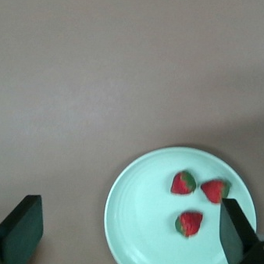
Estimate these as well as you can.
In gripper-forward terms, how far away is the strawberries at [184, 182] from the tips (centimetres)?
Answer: For the fingertips to be even with the strawberries at [184, 182], the arm must advance 21.9 centimetres.
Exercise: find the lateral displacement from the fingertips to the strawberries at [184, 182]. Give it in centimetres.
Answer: Compared with the fingertips, the strawberries at [184, 182] sit off to the side by 5.2 centimetres to the right.
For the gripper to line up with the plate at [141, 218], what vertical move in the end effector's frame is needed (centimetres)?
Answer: In the wrist view, the vertical jog that puts the tool tip in line with the plate at [141, 218] is 12.5 centimetres down.
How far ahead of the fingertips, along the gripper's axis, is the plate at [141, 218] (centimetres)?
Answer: Only counting the approach direction, the plate at [141, 218] is forward of the fingertip plane by 24.9 centimetres.
